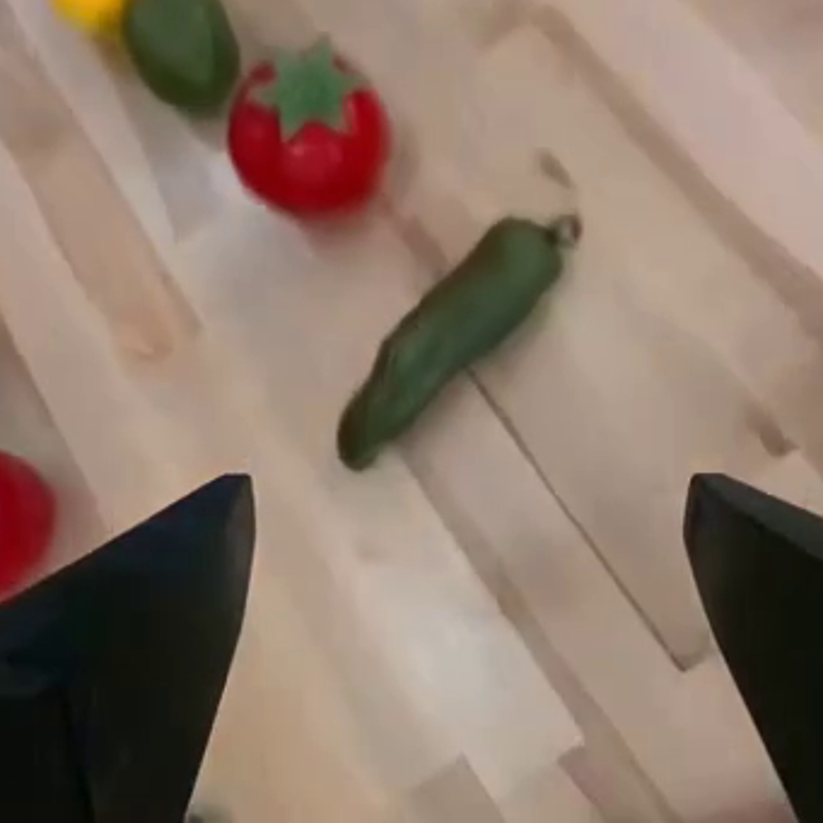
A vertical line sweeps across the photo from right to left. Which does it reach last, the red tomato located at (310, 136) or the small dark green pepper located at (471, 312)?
the red tomato
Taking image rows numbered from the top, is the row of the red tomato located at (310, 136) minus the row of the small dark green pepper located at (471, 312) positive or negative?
negative
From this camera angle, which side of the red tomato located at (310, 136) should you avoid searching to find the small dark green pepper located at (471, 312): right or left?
left
